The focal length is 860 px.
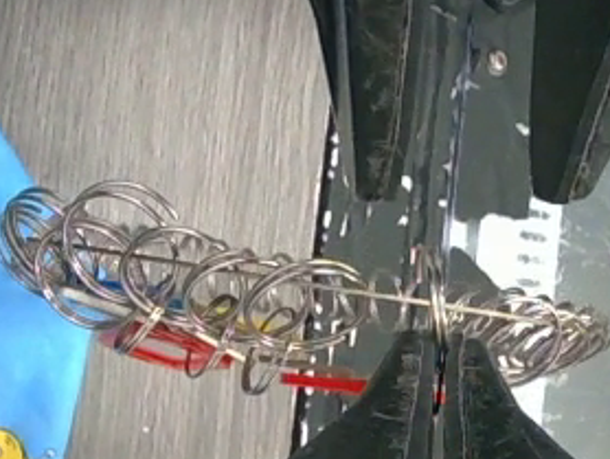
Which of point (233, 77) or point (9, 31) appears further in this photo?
point (233, 77)

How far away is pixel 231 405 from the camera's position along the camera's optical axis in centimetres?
33.2

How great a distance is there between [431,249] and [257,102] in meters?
0.10

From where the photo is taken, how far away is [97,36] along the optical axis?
0.31 metres

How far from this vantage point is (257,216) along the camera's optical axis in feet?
1.11

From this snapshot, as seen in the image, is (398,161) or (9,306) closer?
(398,161)

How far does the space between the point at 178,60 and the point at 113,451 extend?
0.14m

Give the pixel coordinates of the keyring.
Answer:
[249,295]

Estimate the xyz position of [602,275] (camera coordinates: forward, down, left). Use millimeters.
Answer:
(418, 23, -150)

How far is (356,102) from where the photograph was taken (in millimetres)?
109

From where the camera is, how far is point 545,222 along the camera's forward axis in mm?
402

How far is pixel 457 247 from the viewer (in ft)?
1.24

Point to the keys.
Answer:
[176,348]

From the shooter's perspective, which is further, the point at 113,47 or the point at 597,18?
the point at 113,47

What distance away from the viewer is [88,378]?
1.013 feet

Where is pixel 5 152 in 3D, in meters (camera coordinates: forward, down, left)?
(0.285, -0.024, 0.092)

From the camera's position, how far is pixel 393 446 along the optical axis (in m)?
0.09

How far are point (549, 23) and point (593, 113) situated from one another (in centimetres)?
1.8

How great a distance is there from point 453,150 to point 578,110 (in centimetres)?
26.6
